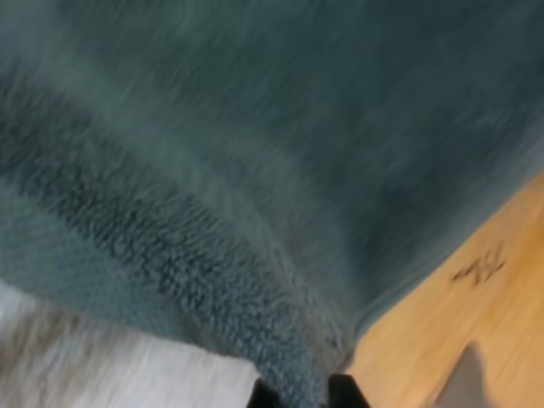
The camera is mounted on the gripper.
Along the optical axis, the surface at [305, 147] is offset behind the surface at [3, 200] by 0.047 m.
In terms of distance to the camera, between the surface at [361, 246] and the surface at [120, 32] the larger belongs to the surface at [361, 246].
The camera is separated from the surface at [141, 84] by 0.113 m.
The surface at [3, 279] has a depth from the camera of 0.097 m.
